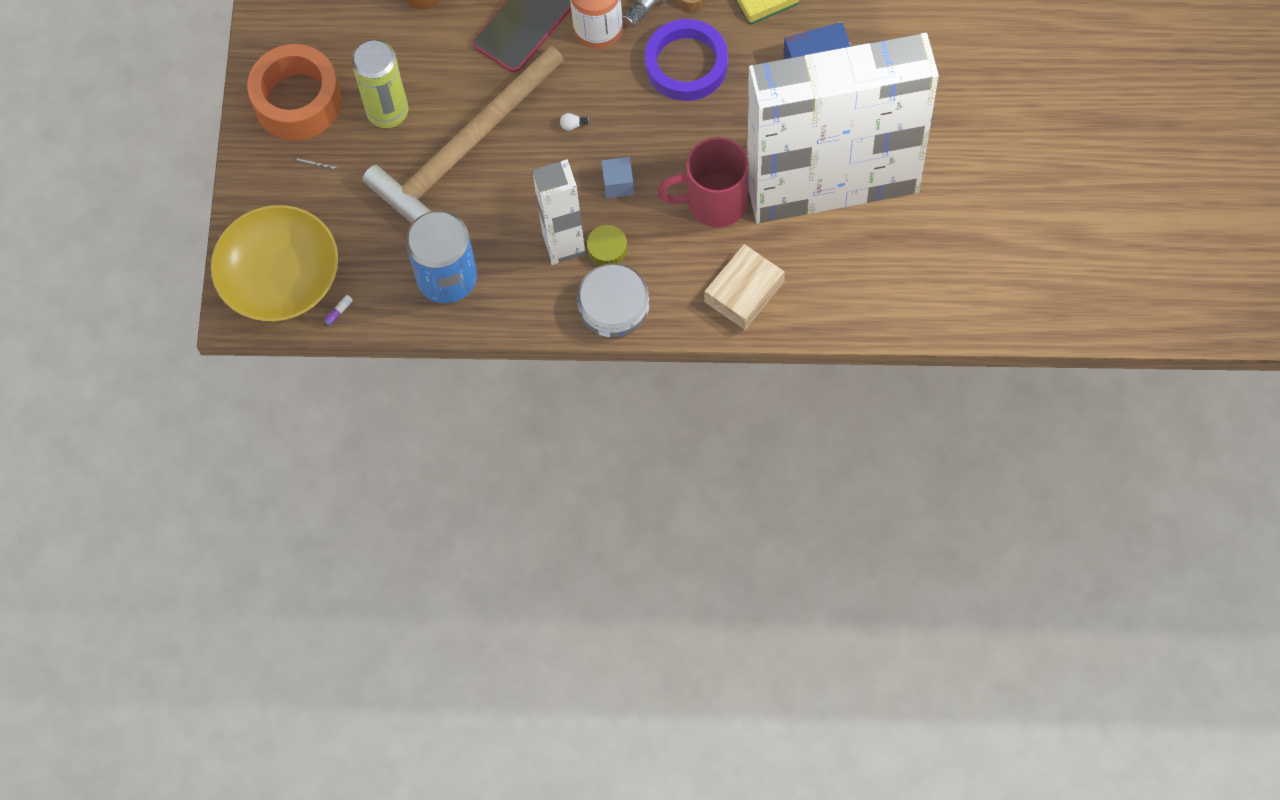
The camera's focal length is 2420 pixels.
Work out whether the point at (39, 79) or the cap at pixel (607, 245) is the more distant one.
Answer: the point at (39, 79)
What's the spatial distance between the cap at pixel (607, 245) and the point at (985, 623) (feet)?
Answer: approximately 3.1 ft
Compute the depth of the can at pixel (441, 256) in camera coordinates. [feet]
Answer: approximately 9.2 ft
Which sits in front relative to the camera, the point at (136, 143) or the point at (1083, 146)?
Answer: the point at (1083, 146)
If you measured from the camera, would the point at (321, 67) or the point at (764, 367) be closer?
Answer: the point at (321, 67)
